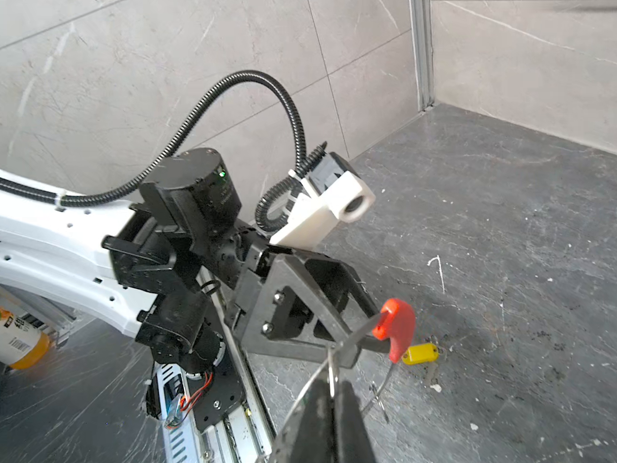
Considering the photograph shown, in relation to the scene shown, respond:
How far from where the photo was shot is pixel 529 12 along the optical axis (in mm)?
552

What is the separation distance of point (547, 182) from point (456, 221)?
6.99 inches

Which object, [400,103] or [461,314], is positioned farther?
[400,103]

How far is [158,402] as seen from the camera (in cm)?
51.2

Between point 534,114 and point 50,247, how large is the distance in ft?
2.75

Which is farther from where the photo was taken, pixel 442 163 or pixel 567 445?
pixel 442 163

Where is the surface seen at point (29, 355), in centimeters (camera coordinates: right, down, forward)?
(-51.9, 21.5, 65.4)

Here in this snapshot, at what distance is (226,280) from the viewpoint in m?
0.29

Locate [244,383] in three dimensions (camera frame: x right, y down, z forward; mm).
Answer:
(-91, 205, 485)

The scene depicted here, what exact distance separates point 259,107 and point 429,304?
1.722 ft

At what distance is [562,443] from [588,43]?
584mm

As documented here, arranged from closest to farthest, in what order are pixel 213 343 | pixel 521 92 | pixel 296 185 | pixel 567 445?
pixel 296 185 → pixel 567 445 → pixel 213 343 → pixel 521 92

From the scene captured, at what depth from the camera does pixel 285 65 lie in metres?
0.69

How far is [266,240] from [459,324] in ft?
1.01

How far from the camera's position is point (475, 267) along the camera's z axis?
0.47 meters

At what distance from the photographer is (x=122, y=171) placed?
0.65 metres

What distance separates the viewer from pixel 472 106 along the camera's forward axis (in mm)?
765

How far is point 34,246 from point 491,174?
0.68 meters

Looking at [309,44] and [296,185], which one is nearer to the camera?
[296,185]

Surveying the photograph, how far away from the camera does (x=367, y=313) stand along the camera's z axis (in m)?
0.27

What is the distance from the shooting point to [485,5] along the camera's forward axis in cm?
62.1

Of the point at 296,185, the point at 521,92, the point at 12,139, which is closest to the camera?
the point at 296,185

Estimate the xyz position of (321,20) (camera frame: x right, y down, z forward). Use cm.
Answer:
(3.0, -44.0, 68.2)
